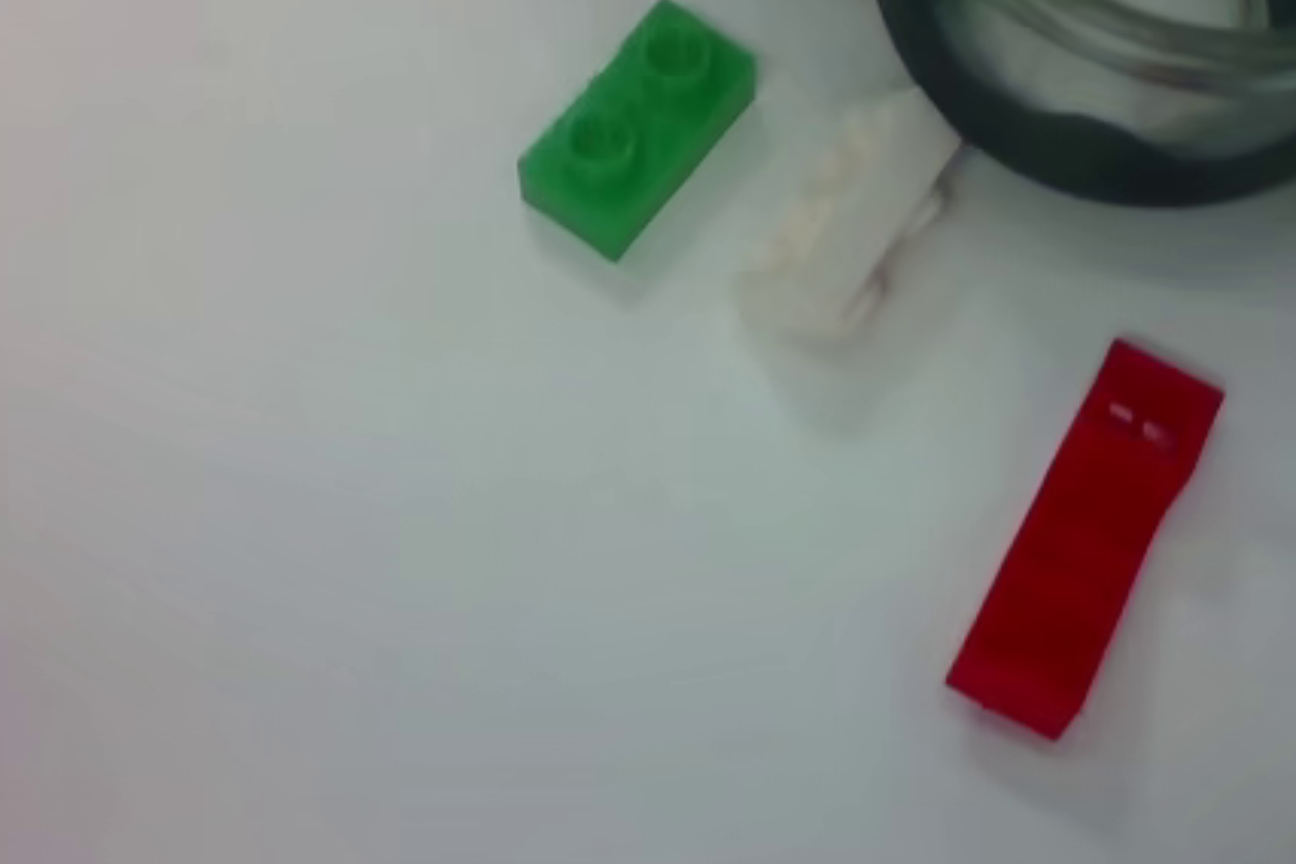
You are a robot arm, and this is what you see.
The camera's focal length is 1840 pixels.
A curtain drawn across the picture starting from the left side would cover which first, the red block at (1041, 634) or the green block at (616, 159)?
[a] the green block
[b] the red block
[a]
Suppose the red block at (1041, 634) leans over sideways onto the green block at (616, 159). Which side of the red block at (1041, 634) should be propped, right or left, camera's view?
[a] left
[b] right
[a]
